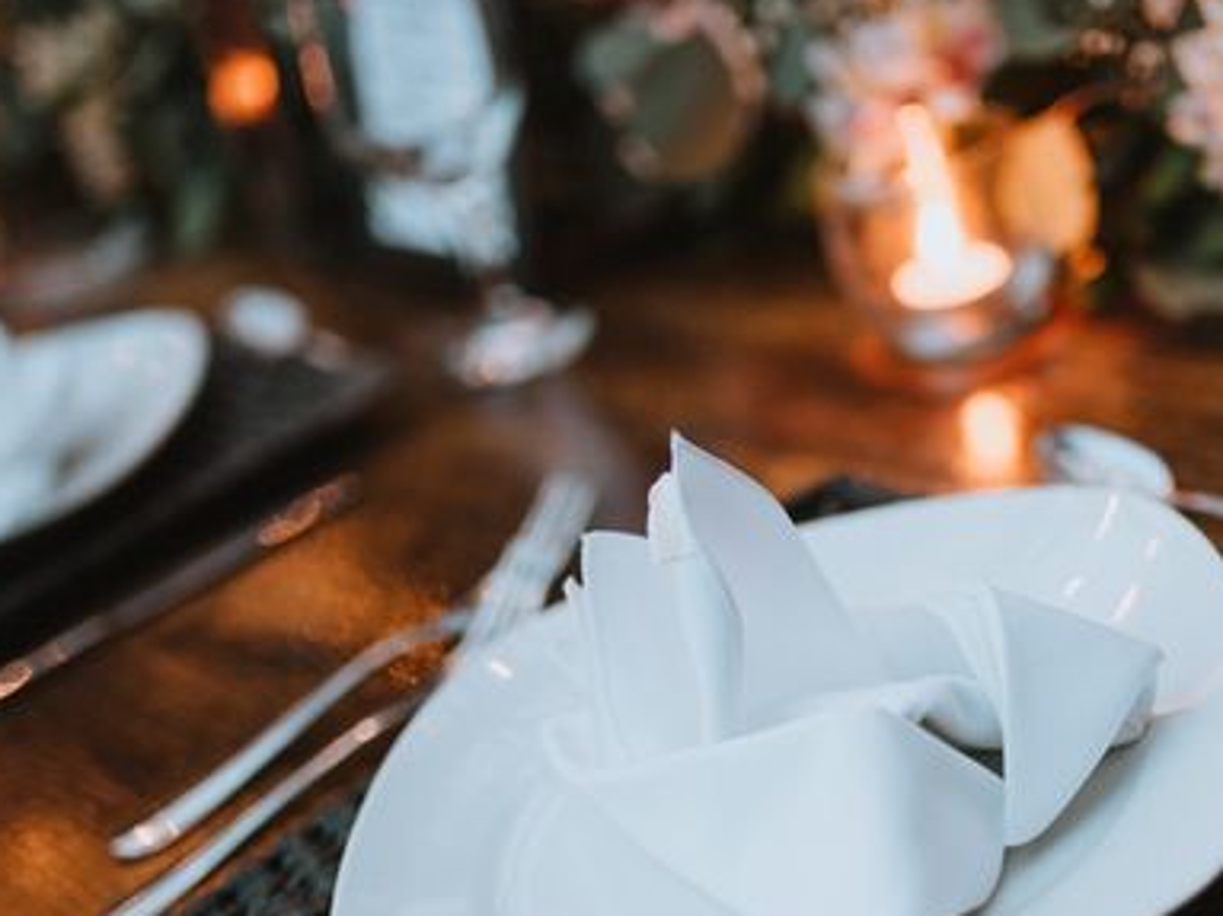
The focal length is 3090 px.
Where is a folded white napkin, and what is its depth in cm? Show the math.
Location: (825, 722)
Endpoints: (576, 639), (1068, 799)
Apparent size = √((1068 - 576)² + (799 - 639)²) = 517 px
Real size ≈ 11.9 cm
Distance from the camera = focal length · real size / apparent size = 3090 · 11.9 / 517 = 71.1 cm
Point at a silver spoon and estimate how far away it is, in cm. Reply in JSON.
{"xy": [1160, 483], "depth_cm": 92.8}
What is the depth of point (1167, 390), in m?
1.011
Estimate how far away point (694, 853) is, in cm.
70.7
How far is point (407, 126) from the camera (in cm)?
123.0
